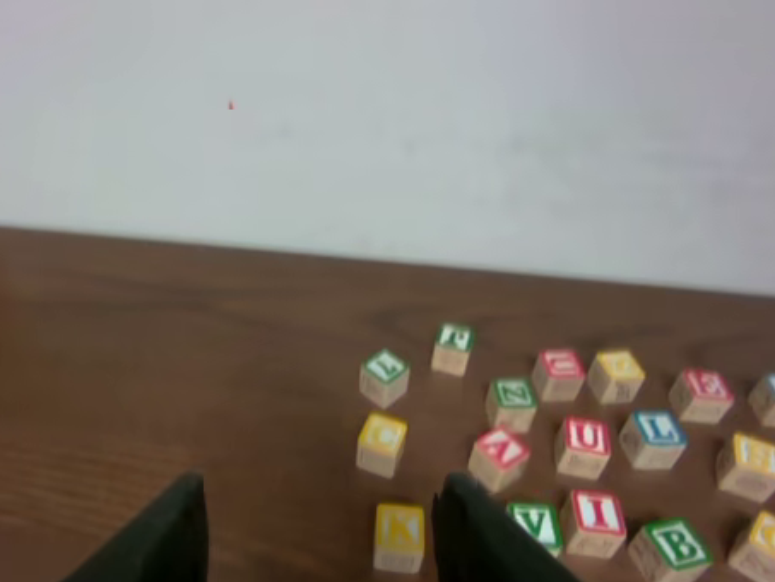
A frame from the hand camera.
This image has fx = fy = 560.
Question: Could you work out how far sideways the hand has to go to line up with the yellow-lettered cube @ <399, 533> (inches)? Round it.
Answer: right: 2 in

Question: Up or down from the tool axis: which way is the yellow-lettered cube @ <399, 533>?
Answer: down

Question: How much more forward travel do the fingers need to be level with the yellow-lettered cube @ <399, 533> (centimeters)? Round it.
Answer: around 18 cm

